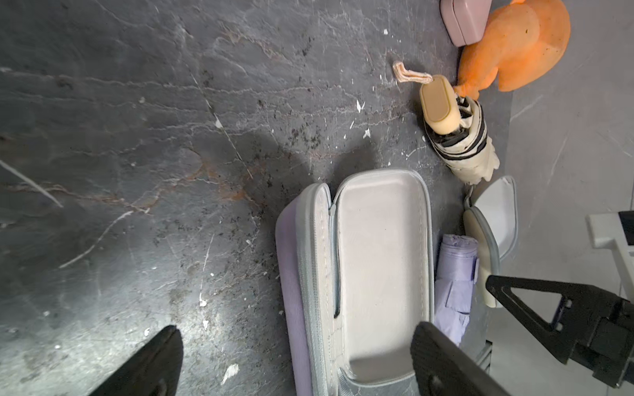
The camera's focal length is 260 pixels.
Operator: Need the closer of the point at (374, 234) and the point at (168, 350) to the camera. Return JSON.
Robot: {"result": "point at (168, 350)"}
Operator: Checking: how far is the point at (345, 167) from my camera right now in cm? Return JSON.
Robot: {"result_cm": 22.0}
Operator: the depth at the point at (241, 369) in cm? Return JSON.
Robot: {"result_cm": 16.6}
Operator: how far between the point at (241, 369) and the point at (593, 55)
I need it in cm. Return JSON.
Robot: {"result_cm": 79.1}
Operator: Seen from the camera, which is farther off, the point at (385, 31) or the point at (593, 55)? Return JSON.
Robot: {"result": "point at (593, 55)"}
